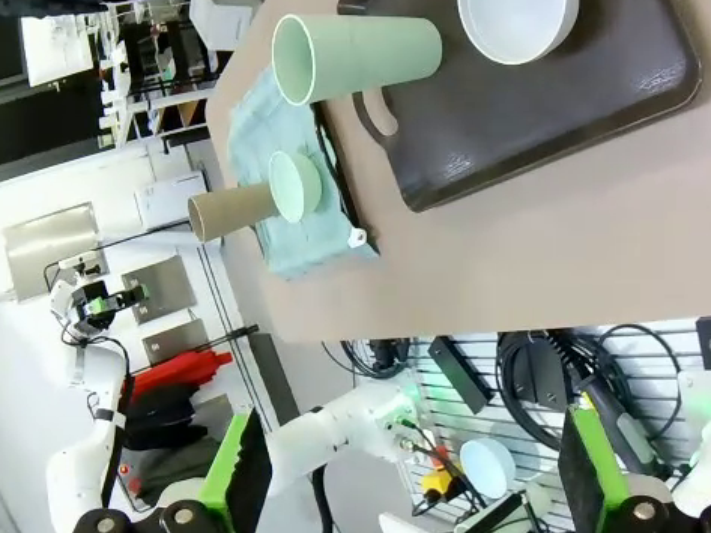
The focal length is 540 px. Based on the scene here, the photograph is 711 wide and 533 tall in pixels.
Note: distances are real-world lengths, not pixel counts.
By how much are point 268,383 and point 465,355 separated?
3.607m

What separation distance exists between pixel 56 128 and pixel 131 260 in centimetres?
116.7

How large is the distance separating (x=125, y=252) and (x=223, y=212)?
331.9 centimetres

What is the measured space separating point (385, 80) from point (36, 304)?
3790 mm

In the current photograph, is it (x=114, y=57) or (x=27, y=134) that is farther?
(x=27, y=134)

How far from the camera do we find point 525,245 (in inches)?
21.29

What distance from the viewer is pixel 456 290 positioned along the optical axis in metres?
0.658

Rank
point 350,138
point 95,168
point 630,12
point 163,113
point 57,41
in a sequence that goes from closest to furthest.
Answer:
point 630,12 < point 350,138 < point 57,41 < point 163,113 < point 95,168

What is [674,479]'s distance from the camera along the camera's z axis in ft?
1.868

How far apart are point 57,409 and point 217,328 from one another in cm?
142.1

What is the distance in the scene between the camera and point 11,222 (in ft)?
11.173

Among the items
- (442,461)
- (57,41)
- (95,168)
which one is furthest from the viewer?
(95,168)

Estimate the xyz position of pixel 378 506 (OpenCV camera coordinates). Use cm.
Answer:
(13.1, 162.4, 346.4)

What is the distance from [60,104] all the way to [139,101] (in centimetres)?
130.5

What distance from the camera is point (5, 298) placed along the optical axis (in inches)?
132.32

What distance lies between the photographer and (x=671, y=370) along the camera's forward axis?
58.0cm

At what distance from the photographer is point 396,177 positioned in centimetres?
64.7

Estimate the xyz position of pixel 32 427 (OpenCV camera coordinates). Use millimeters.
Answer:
(-2369, 1147, 3390)

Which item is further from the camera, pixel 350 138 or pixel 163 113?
pixel 163 113

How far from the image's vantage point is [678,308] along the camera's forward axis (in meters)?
0.406

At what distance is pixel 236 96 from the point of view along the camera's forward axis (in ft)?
3.465

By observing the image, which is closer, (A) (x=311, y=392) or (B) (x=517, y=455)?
(B) (x=517, y=455)

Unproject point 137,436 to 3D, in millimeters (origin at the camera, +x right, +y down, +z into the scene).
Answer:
(-1626, 1239, 3707)
